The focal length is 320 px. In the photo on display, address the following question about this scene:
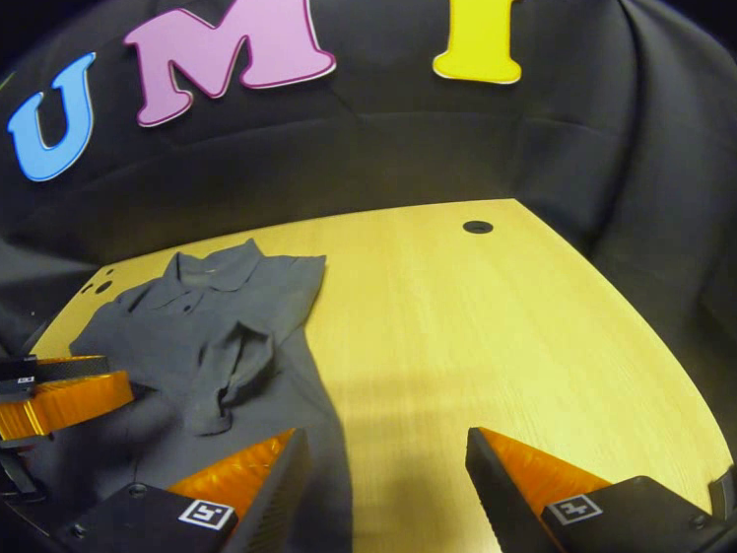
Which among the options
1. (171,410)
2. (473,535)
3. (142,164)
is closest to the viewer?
(473,535)

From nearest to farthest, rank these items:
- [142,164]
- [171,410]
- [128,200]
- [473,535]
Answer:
[473,535]
[171,410]
[142,164]
[128,200]

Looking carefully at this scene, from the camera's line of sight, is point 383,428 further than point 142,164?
No

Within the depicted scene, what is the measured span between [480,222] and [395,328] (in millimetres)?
320

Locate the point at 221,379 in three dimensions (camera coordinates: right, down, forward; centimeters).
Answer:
(-14.1, 10.7, 26.3)

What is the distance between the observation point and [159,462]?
19.2 cm

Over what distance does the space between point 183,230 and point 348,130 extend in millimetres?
426

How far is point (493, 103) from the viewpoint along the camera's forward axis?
460 millimetres

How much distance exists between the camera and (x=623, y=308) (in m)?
0.289

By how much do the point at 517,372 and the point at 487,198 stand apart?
49.6 centimetres

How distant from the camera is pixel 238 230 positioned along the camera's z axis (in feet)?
2.114

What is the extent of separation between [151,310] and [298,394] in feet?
1.205

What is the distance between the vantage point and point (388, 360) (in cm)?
29.2

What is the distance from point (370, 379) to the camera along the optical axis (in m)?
0.274

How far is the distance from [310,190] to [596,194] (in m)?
0.604

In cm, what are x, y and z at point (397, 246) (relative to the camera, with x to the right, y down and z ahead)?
(4.6, -5.3, 49.8)

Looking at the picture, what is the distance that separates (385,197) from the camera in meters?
0.620

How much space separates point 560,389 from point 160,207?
75.2 cm

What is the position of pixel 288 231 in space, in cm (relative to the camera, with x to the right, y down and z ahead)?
(-16.2, -10.5, 62.2)

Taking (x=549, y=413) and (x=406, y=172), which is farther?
(x=406, y=172)

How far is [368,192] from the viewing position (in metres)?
0.607

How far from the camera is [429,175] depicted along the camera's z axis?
58.5 centimetres

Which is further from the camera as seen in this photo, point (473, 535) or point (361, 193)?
point (361, 193)
